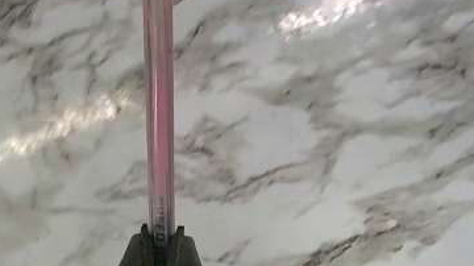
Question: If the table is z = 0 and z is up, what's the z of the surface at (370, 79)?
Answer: Its height is 0 millimeters.

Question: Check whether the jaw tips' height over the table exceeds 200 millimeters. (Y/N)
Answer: N

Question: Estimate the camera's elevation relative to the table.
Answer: The camera is at 197 millimeters.

